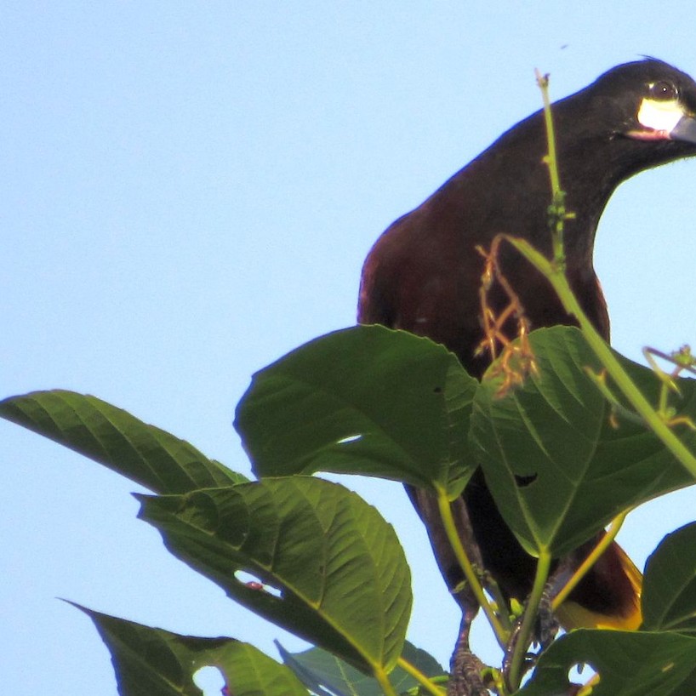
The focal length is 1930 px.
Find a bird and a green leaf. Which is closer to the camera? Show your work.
Bird: at (516, 204), depth ≈ 107.6 cm
Green leaf: at (298, 561), depth ≈ 73.6 cm
Comparison: 73.6 < 107.6
Closer to the camera: green leaf
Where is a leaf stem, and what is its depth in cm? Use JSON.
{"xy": [469, 568], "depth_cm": 76.5}
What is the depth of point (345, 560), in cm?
74.0
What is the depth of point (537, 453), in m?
0.737
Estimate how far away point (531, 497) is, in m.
0.752
